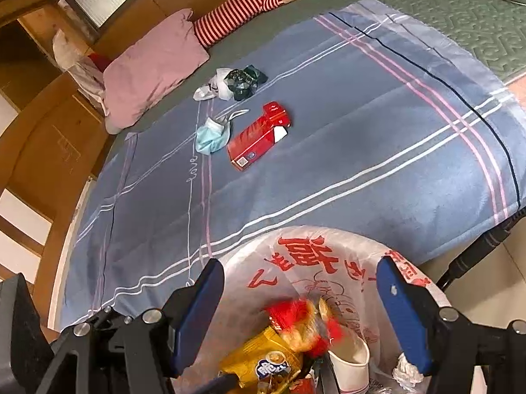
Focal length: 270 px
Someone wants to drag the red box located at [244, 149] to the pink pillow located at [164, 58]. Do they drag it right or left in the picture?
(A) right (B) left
B

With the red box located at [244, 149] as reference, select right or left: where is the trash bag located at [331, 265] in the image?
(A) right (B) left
A

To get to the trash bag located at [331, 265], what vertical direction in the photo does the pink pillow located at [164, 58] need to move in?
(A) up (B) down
B

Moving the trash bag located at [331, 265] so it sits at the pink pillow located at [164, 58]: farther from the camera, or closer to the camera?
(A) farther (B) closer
A

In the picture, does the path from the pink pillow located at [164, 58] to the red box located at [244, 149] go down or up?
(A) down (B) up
A

